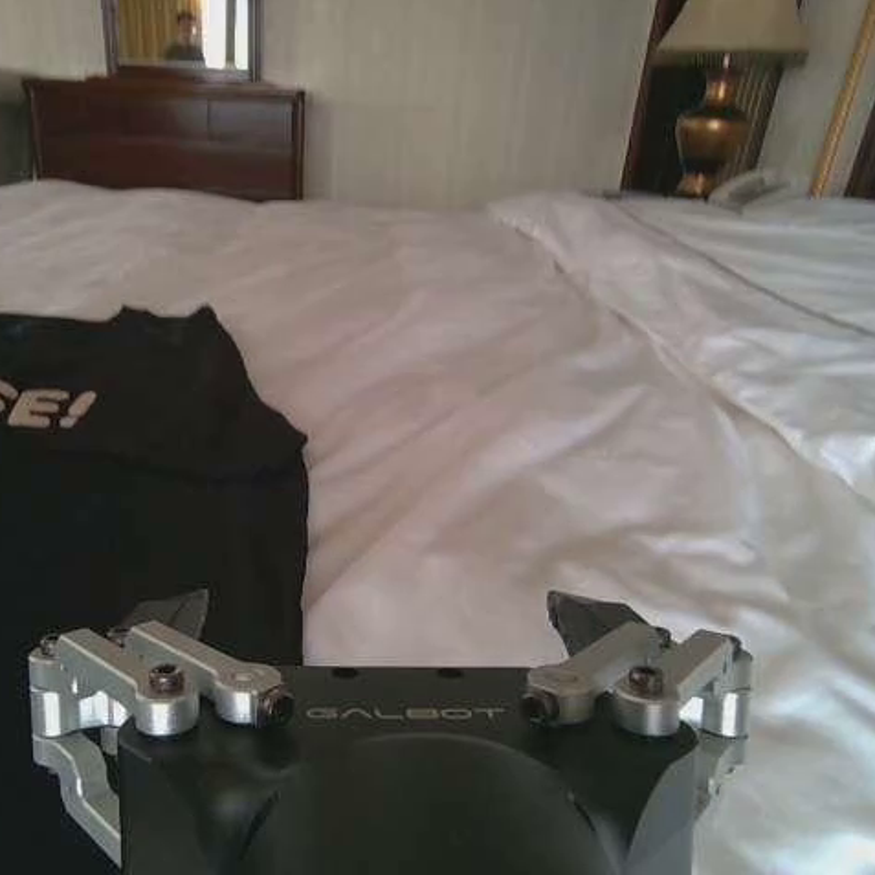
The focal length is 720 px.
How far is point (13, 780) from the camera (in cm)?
26.7
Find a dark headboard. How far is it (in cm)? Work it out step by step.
Pixel: (230, 140)
Edges: (34, 129), (302, 145)
Size in the image = √((302 - 34)² + (145 - 129)²) = 268 px
Actual size ≈ 112.7 cm
Distance from the camera = focal length · actual size / size in the image = 720 · 112.7 / 268 = 302.8 cm
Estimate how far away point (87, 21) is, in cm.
325.9
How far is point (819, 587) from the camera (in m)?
0.40
